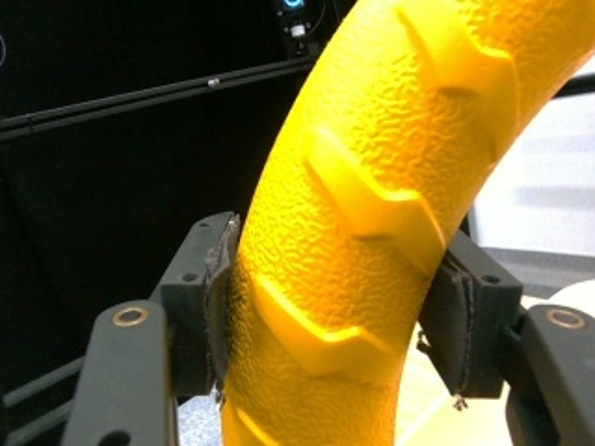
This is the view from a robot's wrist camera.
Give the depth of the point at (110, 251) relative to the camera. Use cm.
103.4cm
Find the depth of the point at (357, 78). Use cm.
6.6cm
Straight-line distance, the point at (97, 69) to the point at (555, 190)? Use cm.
158.6cm
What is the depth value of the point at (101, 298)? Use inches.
40.7in
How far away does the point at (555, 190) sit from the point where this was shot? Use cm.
154.1cm
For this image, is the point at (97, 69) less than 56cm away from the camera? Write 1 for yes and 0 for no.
0
